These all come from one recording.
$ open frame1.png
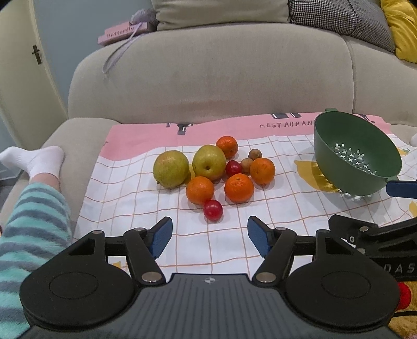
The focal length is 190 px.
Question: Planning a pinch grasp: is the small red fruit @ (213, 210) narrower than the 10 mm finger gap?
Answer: no

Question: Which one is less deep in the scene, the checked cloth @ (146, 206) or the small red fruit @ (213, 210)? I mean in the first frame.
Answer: small red fruit

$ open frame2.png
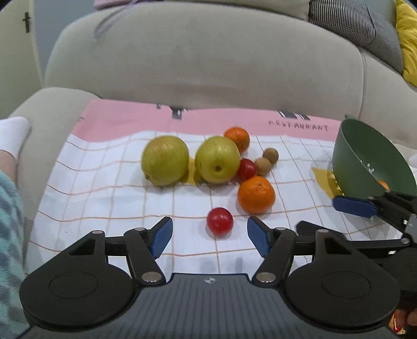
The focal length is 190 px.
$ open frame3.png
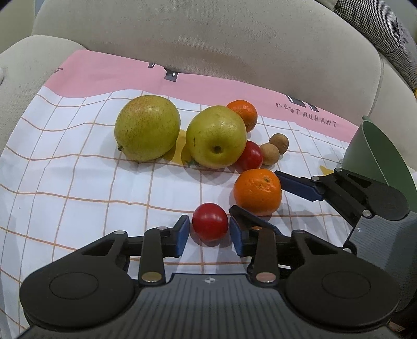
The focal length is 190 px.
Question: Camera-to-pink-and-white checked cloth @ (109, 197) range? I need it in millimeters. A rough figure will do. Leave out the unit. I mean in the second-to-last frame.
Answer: 240

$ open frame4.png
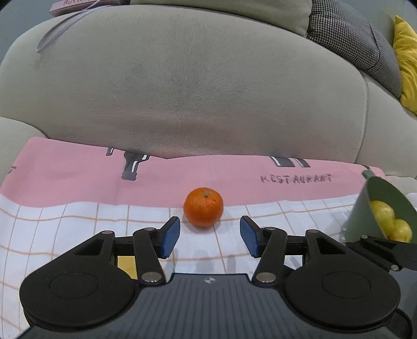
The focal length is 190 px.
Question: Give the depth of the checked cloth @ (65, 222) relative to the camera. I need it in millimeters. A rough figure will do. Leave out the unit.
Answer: 172

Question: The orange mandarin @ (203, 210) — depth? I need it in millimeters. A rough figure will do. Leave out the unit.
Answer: 194

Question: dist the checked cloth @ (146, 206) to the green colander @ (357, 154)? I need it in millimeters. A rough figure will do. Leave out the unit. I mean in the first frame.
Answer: 459

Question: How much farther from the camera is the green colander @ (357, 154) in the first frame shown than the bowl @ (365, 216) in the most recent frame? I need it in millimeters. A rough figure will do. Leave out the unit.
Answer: 181

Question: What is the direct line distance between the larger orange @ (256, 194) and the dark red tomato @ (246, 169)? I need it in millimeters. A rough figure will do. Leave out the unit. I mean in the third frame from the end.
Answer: 51

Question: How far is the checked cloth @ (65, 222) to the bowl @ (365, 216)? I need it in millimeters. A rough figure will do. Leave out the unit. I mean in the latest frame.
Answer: 342

